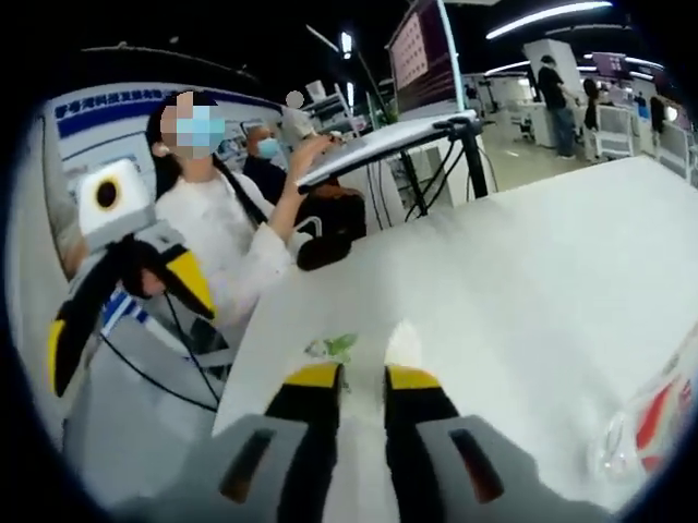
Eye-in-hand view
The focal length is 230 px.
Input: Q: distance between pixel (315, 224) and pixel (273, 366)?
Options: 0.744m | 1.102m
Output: 1.102m
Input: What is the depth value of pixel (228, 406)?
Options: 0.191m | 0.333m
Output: 0.191m
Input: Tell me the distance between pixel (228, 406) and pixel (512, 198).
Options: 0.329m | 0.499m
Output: 0.499m
